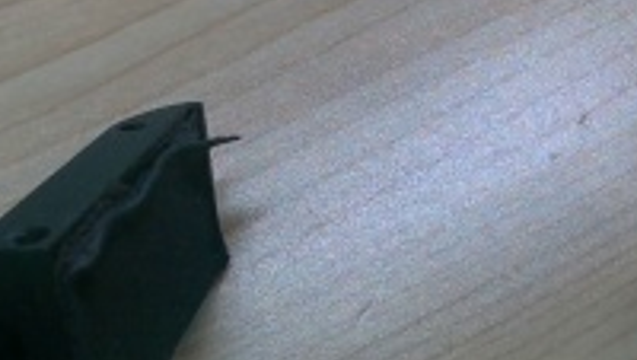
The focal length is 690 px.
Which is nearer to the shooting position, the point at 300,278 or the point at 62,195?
the point at 62,195

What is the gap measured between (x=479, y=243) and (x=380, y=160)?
0.02 m

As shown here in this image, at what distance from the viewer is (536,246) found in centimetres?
10.7

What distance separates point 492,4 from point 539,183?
0.04m

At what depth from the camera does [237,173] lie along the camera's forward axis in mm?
112

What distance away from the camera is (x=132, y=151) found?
0.268ft

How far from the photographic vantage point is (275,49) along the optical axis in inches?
4.75

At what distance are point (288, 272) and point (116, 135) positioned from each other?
0.111ft

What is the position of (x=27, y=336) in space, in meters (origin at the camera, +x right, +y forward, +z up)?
(-0.026, 0.070, -0.014)

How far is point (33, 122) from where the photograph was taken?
4.55 inches

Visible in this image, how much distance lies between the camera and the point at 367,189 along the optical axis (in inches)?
4.37

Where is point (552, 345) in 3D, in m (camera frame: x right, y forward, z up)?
(0.036, 0.101, -0.025)

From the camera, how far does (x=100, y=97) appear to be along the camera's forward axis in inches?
4.61

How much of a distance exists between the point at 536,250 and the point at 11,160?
0.08m

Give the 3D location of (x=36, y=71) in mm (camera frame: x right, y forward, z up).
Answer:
(-44, 119, 17)

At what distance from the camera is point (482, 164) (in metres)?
0.11

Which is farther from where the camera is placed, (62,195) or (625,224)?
(625,224)

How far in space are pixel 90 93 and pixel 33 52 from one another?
0.040ft

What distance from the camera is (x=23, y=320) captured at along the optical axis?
6.9 centimetres

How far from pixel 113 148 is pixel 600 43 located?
87 millimetres
